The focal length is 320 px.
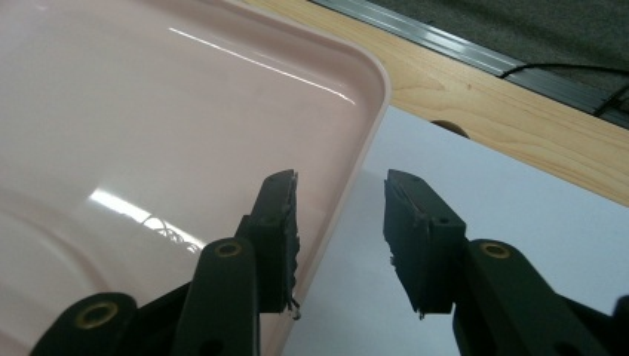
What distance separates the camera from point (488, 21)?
3.454 ft

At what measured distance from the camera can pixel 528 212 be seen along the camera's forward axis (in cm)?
22.4

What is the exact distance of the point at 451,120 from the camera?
26.7 cm

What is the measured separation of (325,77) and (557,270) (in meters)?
0.200

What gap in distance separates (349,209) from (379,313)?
69 mm

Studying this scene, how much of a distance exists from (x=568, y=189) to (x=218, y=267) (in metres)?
0.262

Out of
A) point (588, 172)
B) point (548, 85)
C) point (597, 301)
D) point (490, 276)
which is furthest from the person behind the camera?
point (548, 85)

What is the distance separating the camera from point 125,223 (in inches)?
6.51

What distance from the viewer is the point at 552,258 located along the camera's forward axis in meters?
0.216

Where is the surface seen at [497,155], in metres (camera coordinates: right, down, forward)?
(0.136, -0.017, 0.237)

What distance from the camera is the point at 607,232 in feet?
0.725

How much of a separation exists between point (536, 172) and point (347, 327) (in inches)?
6.84

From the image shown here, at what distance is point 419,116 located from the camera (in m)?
0.268

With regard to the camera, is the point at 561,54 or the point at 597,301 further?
the point at 561,54

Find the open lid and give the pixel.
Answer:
(149, 111)

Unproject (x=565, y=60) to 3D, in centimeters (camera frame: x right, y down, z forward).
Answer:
(80.1, -37.4, 101.7)

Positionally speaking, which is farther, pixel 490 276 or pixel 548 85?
pixel 548 85

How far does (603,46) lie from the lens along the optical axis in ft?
3.383
